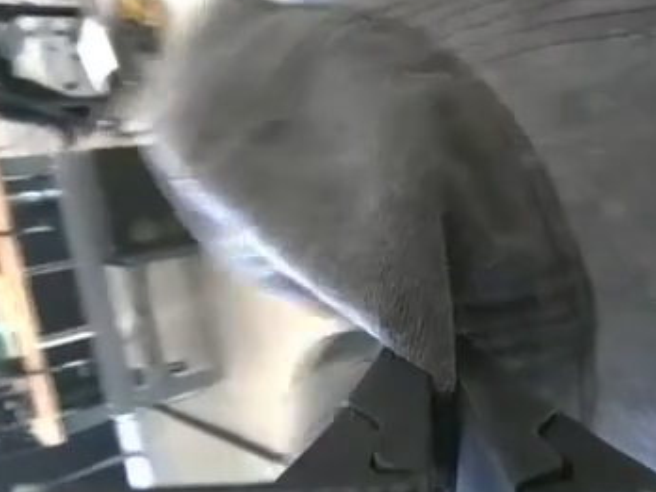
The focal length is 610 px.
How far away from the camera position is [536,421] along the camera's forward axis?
0.229ft

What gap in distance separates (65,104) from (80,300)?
1.09 meters

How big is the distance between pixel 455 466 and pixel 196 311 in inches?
109.05

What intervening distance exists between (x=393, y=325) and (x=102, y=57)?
317.8 centimetres

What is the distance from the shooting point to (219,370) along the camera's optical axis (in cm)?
270.2

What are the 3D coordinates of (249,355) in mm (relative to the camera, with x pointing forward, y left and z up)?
(2471, 305, -437)

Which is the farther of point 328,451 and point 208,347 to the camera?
point 208,347

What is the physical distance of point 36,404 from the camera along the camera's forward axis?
2.37 meters

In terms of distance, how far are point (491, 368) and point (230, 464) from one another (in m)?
2.85

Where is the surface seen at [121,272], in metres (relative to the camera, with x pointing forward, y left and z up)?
(2.535, 0.822, -0.107)

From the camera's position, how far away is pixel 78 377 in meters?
2.52

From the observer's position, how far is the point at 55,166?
244.8 centimetres

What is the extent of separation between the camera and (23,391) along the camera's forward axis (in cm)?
243.0

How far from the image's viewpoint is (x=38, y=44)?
310.7 cm

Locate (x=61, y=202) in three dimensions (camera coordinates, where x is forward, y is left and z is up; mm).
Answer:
(2454, 1022, 167)

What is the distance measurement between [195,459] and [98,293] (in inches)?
41.61

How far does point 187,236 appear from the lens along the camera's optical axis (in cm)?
249.4

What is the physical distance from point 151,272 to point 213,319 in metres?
0.34

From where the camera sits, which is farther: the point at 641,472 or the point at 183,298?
the point at 183,298

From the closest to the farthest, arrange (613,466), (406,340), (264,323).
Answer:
(613,466)
(406,340)
(264,323)

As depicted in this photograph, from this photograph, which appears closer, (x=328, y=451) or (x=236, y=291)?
(x=328, y=451)

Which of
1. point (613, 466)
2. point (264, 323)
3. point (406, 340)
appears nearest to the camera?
point (613, 466)

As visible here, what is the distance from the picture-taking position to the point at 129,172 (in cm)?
239.0
